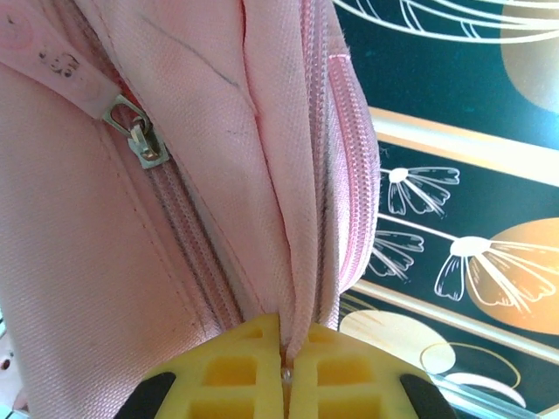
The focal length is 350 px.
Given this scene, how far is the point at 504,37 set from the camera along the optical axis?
12.88 inches

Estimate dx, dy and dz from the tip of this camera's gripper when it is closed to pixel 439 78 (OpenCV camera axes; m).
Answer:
(0.175, -0.179, 0.280)

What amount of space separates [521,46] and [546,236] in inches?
10.15

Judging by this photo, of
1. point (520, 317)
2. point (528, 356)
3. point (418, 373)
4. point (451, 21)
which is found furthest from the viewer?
point (528, 356)

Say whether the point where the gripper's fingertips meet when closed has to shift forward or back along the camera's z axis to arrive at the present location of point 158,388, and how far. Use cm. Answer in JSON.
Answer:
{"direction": "back", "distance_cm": 3.4}

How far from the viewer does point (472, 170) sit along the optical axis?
0.430 meters

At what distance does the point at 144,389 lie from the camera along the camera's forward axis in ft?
0.198

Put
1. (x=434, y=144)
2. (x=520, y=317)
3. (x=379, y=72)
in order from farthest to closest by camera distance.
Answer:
(x=520, y=317) > (x=434, y=144) > (x=379, y=72)

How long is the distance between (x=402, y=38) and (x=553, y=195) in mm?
262

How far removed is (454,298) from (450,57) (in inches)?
16.38

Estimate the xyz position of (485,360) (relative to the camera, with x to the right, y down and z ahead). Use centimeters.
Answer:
(41.7, 30.1, 68.8)

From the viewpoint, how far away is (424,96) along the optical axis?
1.287 ft

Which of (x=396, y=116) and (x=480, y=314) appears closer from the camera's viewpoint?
(x=396, y=116)

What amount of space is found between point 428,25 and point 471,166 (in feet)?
0.586

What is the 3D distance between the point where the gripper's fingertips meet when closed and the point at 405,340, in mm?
756

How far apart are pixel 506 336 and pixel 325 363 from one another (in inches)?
27.57

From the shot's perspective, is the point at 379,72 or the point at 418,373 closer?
the point at 418,373

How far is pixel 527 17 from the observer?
31.2 cm

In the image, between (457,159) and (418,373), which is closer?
(418,373)

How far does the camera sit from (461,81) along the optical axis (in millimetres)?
367

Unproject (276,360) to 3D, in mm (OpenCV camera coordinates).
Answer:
(0, 30, 69)

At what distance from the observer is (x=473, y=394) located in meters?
0.777

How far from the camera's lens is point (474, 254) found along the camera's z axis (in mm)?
517

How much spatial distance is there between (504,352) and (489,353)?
0.027 m

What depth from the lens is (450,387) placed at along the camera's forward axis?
786 mm

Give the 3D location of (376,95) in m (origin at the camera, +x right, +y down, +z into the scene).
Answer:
(0.118, -0.139, 0.414)

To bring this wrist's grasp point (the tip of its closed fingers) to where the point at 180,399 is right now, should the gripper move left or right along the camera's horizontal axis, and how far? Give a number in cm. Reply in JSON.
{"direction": "left", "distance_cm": 1.8}
